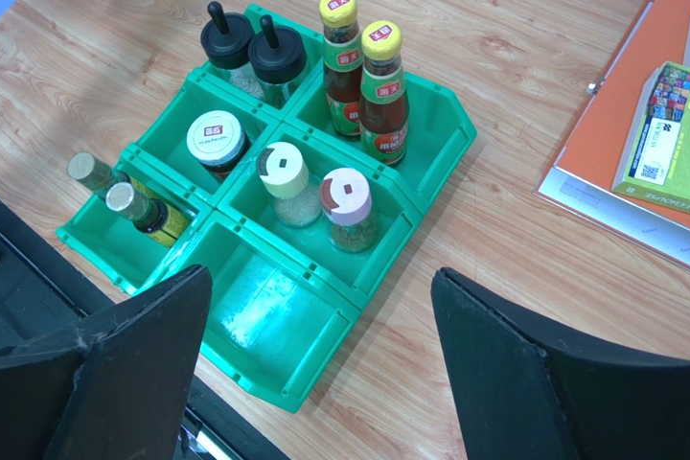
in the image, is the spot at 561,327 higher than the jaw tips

no

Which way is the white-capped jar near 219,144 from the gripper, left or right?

left

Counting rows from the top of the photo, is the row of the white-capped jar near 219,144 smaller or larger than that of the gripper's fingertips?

smaller

